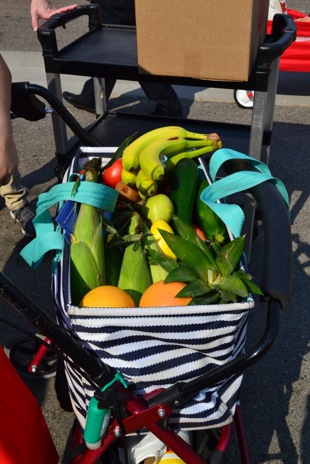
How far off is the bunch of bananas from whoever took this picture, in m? 1.296 m
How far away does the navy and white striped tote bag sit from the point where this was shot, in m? 1.064 m
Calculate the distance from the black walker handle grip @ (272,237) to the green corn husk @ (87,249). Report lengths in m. 0.327 m
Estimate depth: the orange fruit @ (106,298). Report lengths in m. 1.096 m
